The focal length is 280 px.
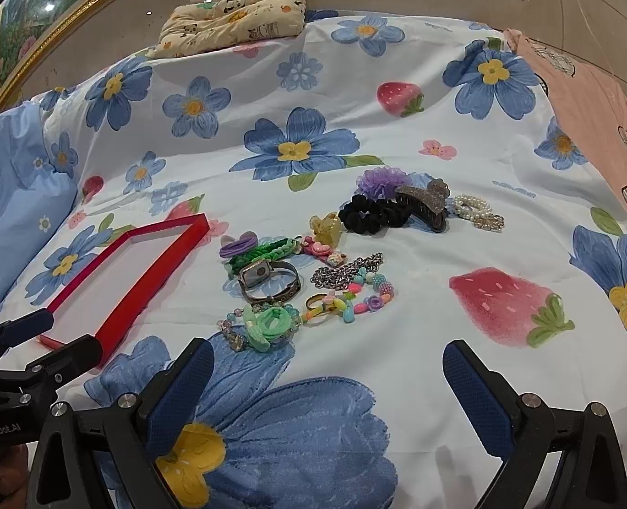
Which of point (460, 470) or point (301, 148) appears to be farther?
point (301, 148)

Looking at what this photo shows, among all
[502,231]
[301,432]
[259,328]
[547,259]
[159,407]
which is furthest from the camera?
[502,231]

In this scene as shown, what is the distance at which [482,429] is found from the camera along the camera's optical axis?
0.067 meters

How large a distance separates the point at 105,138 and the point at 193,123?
30.6 centimetres

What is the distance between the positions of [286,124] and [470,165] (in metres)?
0.420

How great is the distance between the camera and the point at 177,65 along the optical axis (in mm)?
539

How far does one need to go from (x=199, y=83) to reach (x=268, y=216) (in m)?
0.470

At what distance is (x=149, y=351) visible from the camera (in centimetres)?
22.2

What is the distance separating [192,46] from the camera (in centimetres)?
54.3

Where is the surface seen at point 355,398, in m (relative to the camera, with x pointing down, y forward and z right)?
(0.092, 0.161, 0.026)

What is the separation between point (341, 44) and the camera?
1.780ft

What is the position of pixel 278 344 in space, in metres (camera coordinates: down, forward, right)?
(0.070, 0.210, -0.027)

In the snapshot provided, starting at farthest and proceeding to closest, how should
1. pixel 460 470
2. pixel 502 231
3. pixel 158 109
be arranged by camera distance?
pixel 158 109 > pixel 502 231 > pixel 460 470

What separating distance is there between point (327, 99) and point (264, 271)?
19.62 inches

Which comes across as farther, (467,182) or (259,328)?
(467,182)

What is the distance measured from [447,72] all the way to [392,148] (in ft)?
0.861

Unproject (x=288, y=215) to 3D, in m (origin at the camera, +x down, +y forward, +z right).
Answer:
(-0.055, 0.391, -0.035)

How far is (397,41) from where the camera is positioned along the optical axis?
52.4 centimetres

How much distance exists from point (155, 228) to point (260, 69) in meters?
0.446

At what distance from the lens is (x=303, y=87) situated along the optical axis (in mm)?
593

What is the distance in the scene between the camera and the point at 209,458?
136 millimetres

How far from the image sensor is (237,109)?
0.607 meters

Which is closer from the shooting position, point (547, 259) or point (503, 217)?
point (547, 259)
